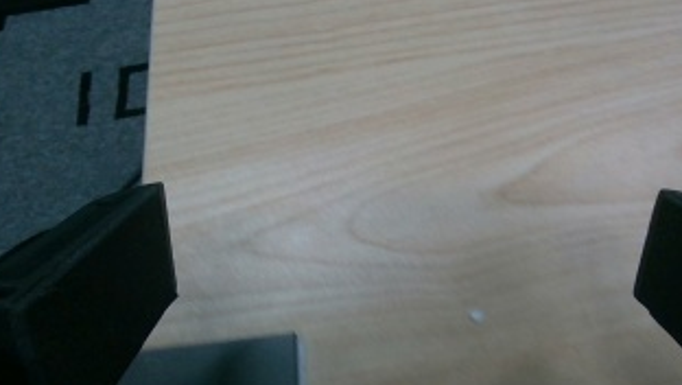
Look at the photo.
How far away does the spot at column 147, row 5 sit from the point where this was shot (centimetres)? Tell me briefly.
I'd estimate 110.3 centimeters.
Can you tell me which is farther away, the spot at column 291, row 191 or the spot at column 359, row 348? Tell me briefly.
The spot at column 291, row 191 lies farther out.
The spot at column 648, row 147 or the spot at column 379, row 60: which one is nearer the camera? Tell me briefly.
Looks like the spot at column 648, row 147.
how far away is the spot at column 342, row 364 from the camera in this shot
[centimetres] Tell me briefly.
Around 11.1 centimeters.
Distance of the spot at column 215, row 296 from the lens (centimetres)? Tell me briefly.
It's roughly 12.1 centimeters from the lens.
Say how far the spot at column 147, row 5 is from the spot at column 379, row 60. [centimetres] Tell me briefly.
I'd say 111.9 centimeters.
